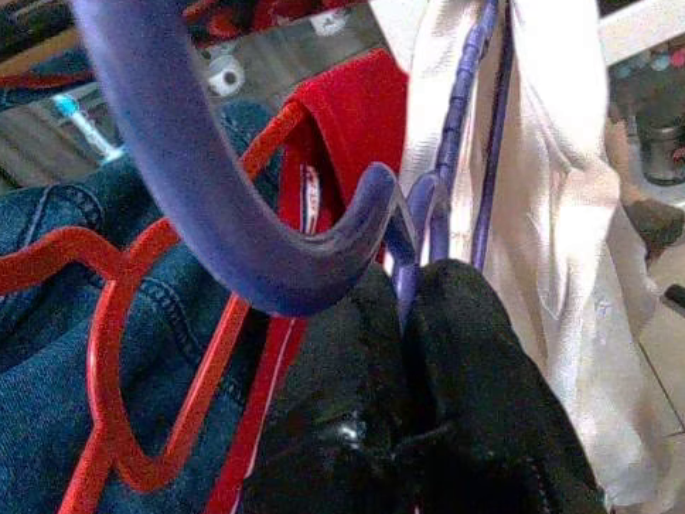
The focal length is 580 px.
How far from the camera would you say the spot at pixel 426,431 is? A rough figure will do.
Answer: Somewhere near 64 mm.
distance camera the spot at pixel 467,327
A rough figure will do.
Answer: I'd estimate 71 mm.
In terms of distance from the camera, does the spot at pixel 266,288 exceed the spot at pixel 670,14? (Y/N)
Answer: N
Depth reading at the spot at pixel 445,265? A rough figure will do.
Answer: I'd estimate 84 mm.
